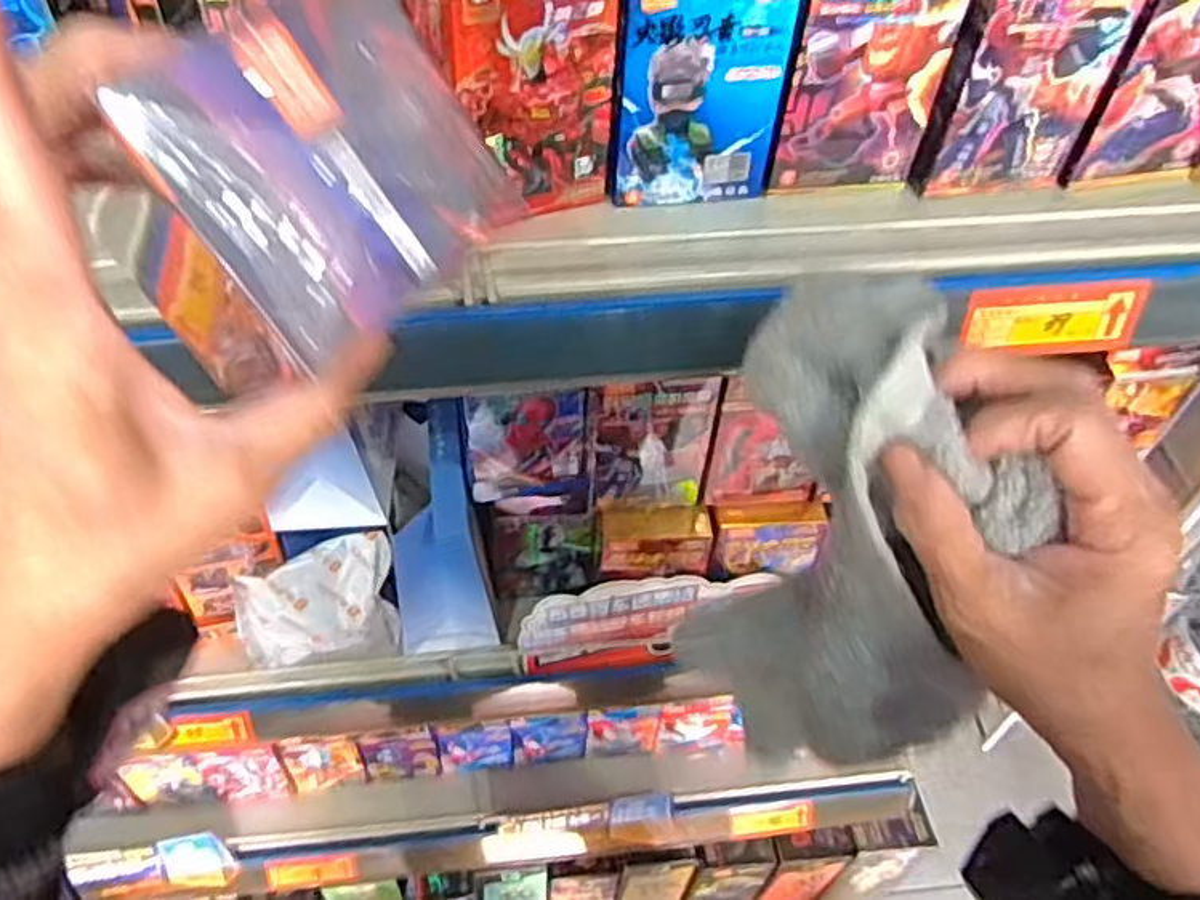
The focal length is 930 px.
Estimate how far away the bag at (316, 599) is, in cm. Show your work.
Opposite edges: (235, 629), (397, 611)
Physical span ≈ 10.7 cm
Apparent span = √((397 - 235)² + (629 - 611)²) = 163 px
Distance from the camera = focal length · physical span / apparent span = 930 · 10.7 / 163 = 61.0 cm
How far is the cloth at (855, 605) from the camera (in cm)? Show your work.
Opposite edges: (864, 273), (864, 763)
Physical span ≈ 16.7 cm
Apparent span = 763 - 273 = 490 px
Distance from the camera = focal length · physical span / apparent span = 930 · 16.7 / 490 = 31.7 cm
